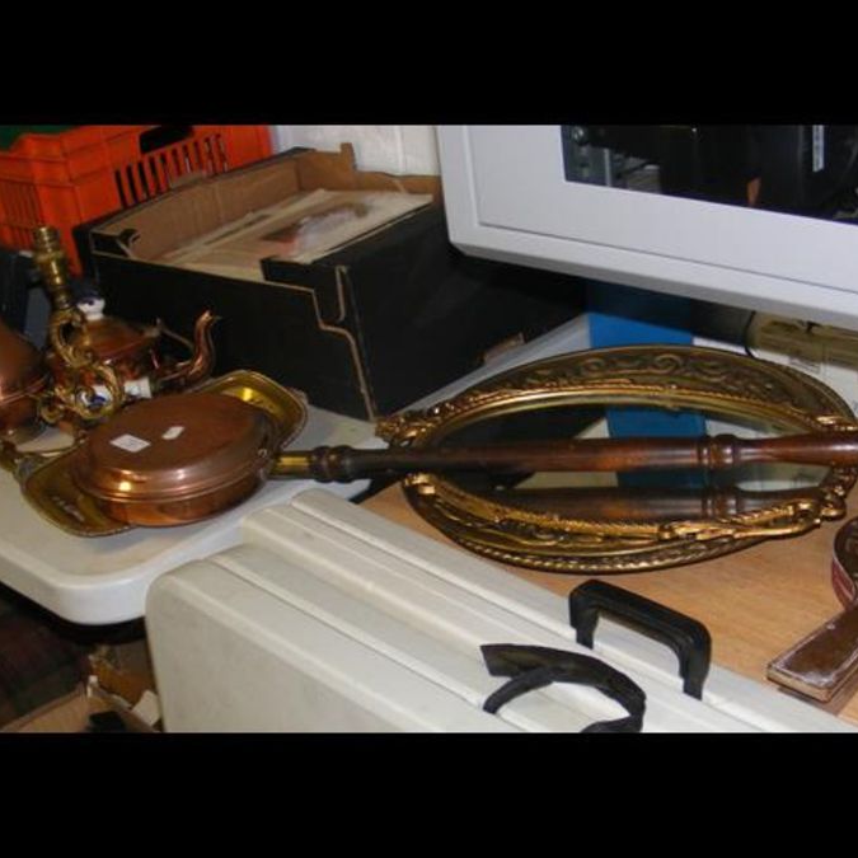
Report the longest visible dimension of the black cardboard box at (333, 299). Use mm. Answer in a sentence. In the real world, the longest dimension of the black cardboard box at (333, 299) is about 602 millimeters.
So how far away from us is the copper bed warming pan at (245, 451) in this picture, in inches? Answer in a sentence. The distance between the lens and the copper bed warming pan at (245, 451) is 72.3 inches.
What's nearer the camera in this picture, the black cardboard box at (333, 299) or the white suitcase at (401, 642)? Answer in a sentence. Of the black cardboard box at (333, 299) and the white suitcase at (401, 642), the one in front from the camera's view is the white suitcase.
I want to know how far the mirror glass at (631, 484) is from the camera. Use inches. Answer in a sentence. The camera sees the mirror glass at (631, 484) at a depth of 73.8 inches.
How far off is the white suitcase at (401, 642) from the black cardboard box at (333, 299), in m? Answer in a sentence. As the crow flies, the black cardboard box at (333, 299) to the white suitcase at (401, 642) is 0.488 meters.
